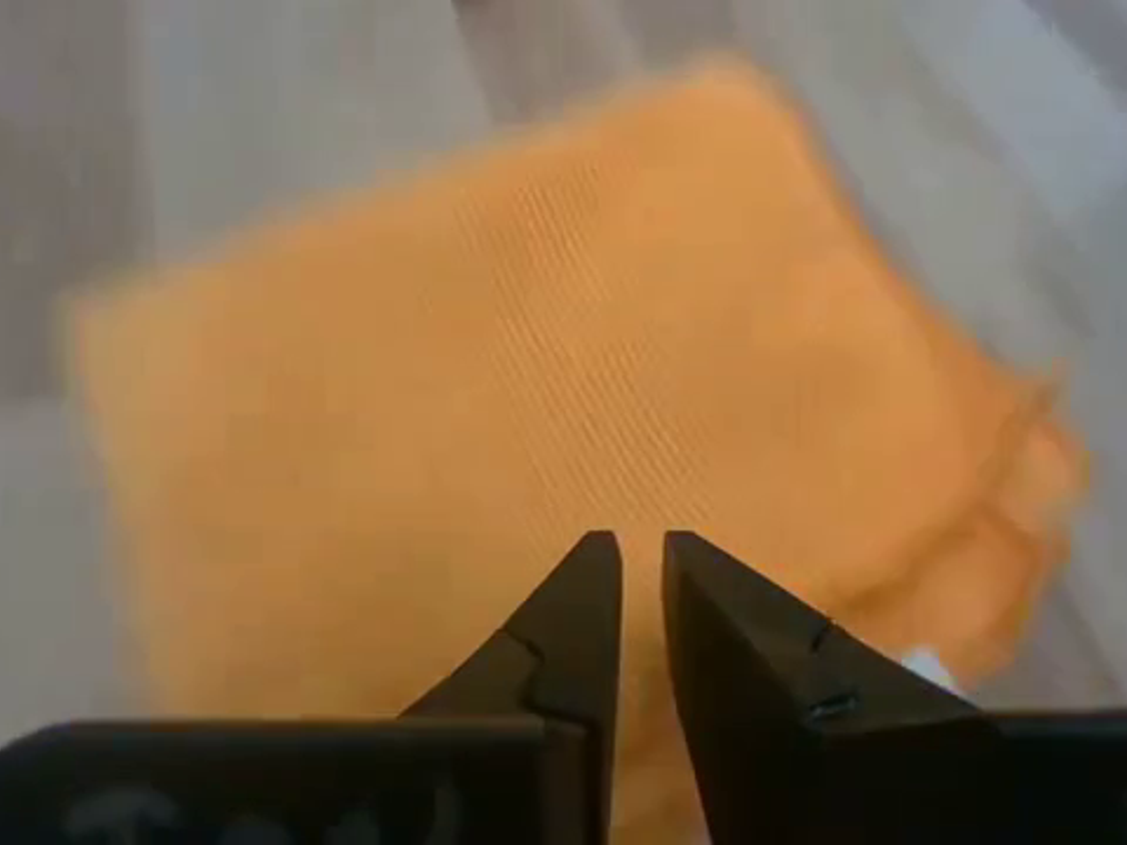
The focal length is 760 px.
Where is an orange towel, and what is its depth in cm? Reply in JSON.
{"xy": [592, 332], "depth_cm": 15.7}
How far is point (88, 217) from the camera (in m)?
0.172
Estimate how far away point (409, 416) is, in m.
0.147
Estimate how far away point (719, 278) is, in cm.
16.6
